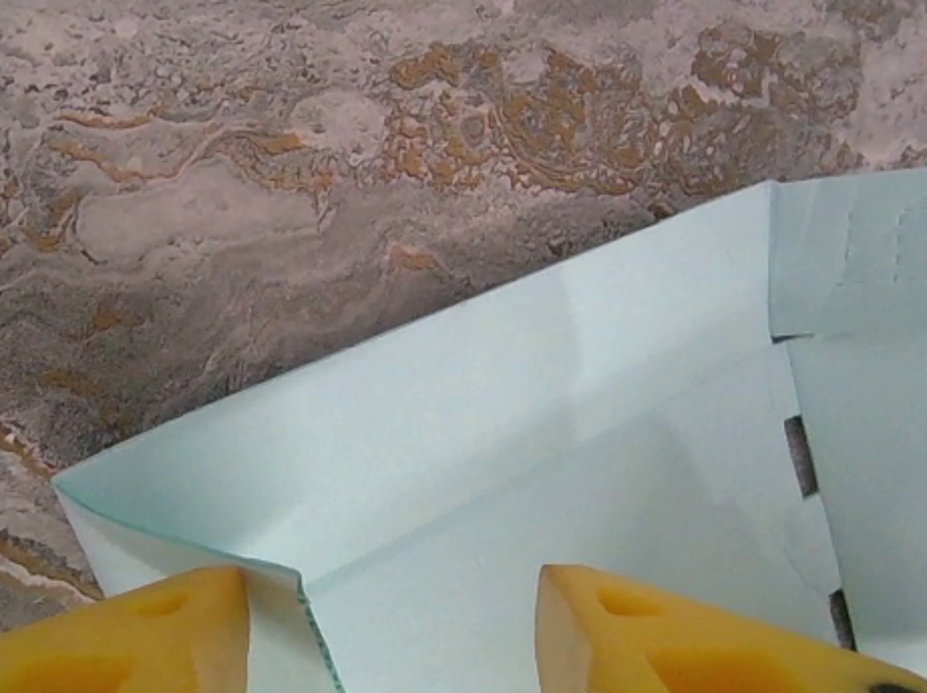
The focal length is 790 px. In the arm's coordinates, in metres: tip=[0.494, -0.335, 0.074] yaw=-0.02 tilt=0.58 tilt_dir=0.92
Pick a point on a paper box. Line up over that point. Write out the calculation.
Paper box: pixel (608, 414)
Going straight down, the gripper lands at: (299, 528)
Offset right in the picture ≈ 0.064 m
Offset up in the picture ≈ 0.016 m
Picture right, in the arm's axes = (cos(yaw), sin(yaw)) = (cos(-0.02), sin(-0.02)) = (1.000, -0.020)
Picture up, in the arm's axes = (-sin(yaw), cos(yaw)) = (0.020, 1.000)
Move = offset right · picture right + offset up · picture up = 0.064 · (1.000, -0.020) + 0.016 · (0.020, 1.000) = (0.064, 0.015) m
Goal = tip + move = (0.494, -0.335) + (0.064, 0.015) = (0.558, -0.320) m
Distance to move = √(0.064² + 0.015²) = 0.066 m
Lined up before the move (within 0.02 m)? 0.066 ≥ 0.02, so no
